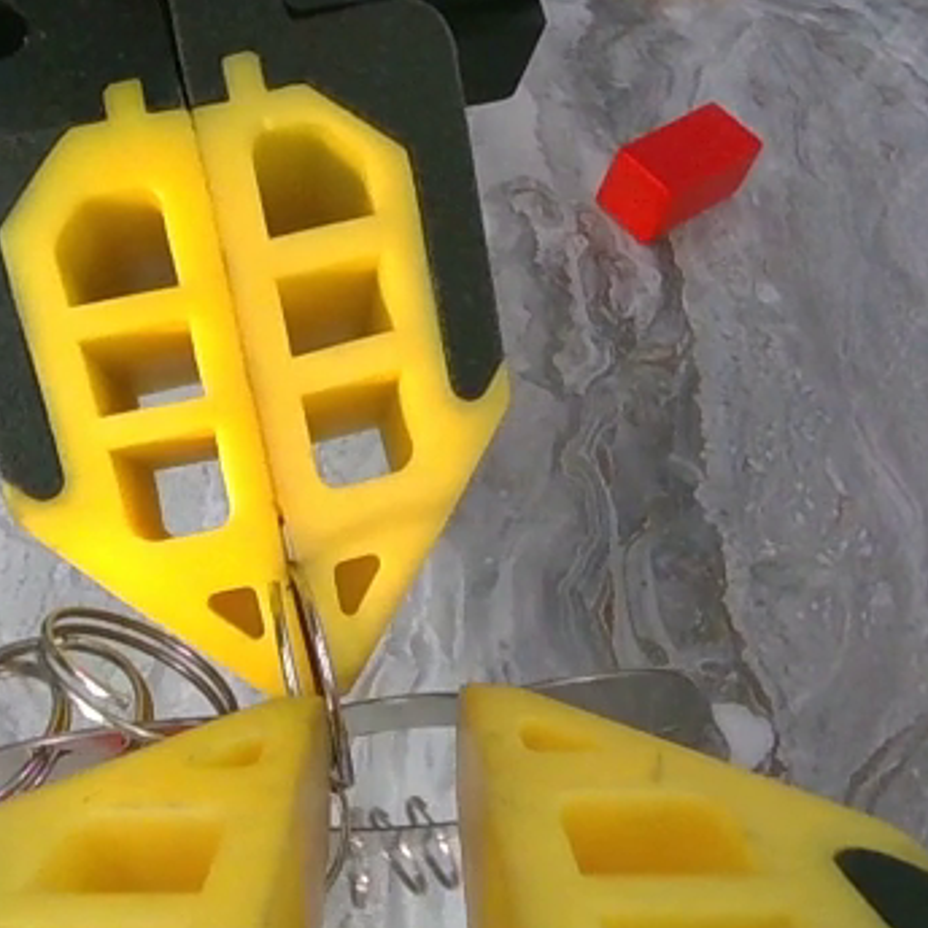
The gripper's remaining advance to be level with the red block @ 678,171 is 0.325 meters.
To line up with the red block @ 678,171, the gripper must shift right.
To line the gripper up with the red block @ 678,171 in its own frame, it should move 0.114 meters right and 0.041 meters down.
